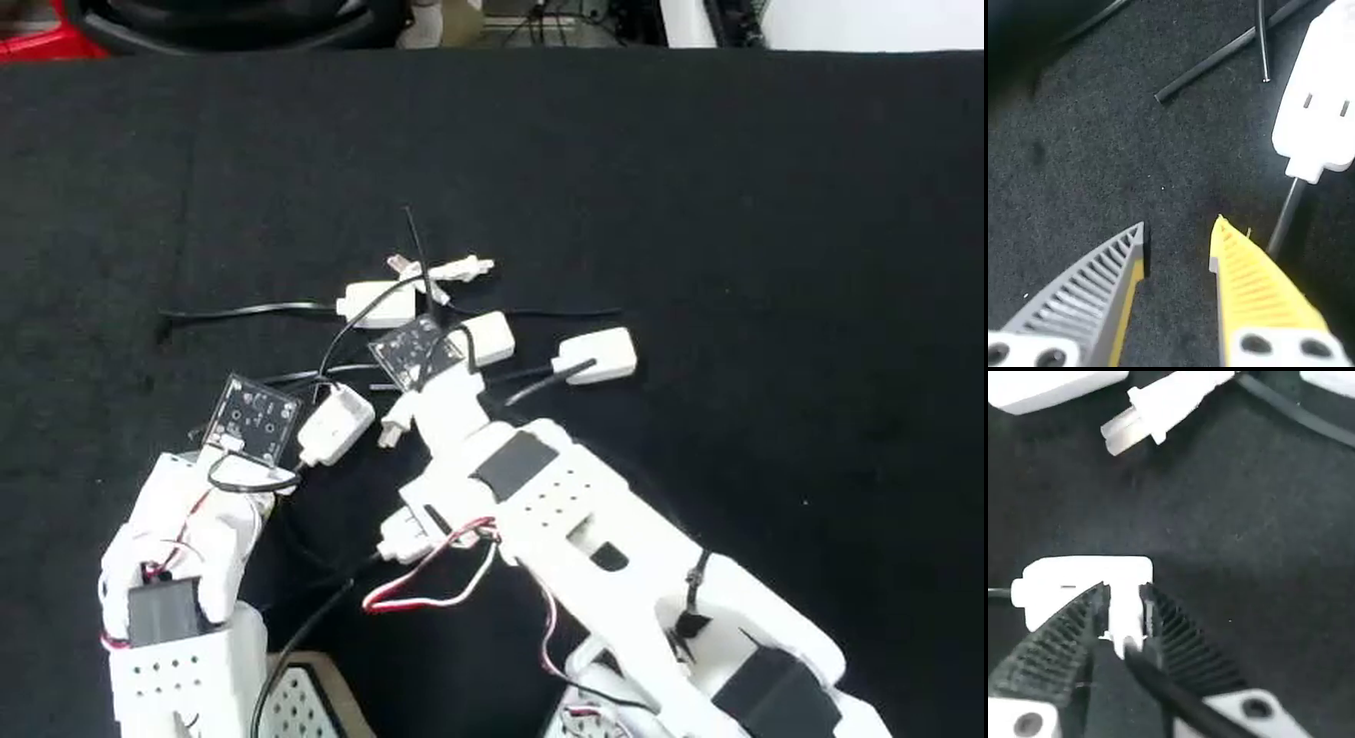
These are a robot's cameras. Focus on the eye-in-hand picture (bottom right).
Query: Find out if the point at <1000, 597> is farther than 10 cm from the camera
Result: Yes
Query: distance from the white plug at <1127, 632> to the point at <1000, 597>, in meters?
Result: 0.071 m
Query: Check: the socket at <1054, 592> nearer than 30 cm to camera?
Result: Yes
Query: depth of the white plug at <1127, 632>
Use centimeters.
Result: 12.0 cm
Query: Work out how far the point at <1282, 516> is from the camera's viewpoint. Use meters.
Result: 0.145 m
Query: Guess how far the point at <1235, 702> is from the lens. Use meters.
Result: 0.080 m
